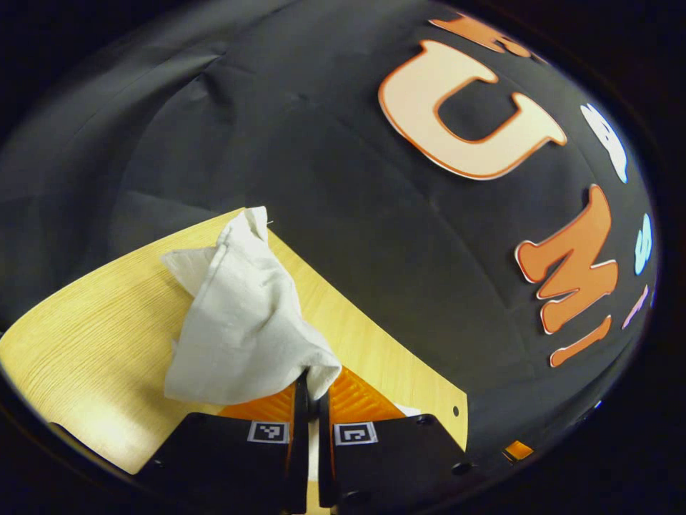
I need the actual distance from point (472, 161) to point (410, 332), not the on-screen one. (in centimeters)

Estimated: 49.7 centimeters.

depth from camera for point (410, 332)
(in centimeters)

Approximately 58.5 centimeters.

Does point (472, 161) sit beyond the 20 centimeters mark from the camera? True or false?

True

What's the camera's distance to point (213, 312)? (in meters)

Maybe 0.150 meters.

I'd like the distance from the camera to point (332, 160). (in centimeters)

It's 40.7 centimeters away.

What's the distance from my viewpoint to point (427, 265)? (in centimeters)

The camera is 47.0 centimeters from point (427, 265).

